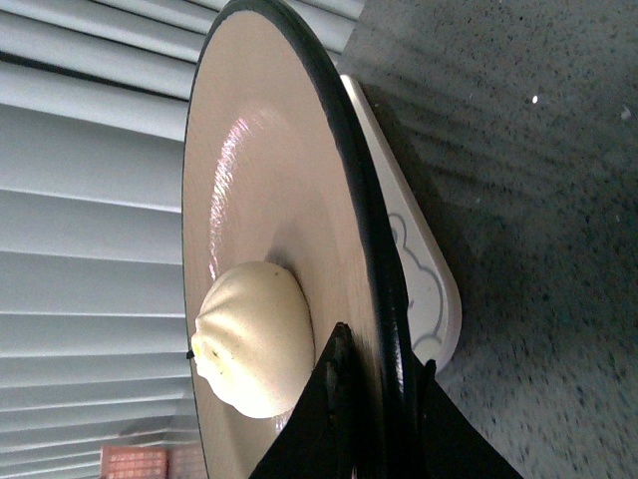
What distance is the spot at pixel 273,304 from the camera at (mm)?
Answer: 145
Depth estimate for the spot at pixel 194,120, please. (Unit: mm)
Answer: 213
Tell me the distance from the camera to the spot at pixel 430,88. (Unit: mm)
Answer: 248
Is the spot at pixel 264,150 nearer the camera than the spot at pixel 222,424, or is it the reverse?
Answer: spot at pixel 264,150
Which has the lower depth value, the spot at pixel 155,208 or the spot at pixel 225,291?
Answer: spot at pixel 225,291
